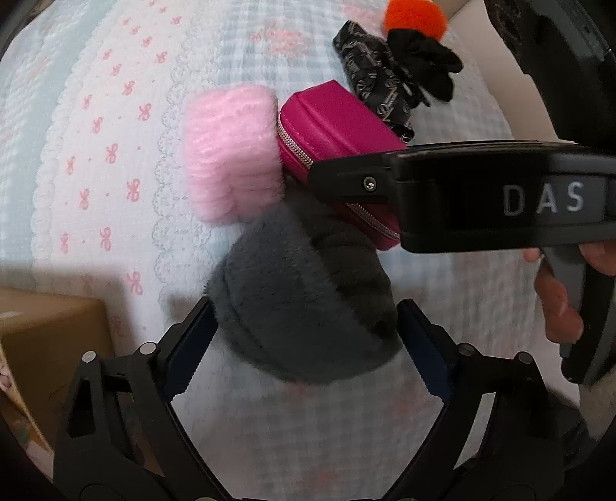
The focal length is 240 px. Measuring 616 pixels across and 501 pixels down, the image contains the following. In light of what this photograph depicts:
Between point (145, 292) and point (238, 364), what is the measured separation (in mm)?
89

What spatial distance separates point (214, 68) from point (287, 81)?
2.75 inches

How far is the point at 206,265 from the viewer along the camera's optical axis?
158 millimetres

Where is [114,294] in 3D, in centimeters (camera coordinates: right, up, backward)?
(-15.3, -4.1, -13.7)

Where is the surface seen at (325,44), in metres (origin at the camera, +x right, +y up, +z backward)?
(0.019, 0.209, -0.185)

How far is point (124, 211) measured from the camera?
142 millimetres

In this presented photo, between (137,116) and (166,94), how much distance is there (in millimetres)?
32

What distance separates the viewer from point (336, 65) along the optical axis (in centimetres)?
18.7

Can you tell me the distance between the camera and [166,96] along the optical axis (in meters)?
0.149

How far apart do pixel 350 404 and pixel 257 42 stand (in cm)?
35.1

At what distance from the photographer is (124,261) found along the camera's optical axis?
142 mm

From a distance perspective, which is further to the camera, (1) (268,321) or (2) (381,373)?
(2) (381,373)

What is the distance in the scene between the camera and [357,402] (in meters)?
0.172

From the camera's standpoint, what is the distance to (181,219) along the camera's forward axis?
154 mm

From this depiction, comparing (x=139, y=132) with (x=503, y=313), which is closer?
(x=139, y=132)

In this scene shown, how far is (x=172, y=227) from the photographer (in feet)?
0.501

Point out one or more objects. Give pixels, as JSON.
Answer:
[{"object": "bedspread", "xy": [96, 115]}]

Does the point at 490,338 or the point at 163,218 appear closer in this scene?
the point at 163,218
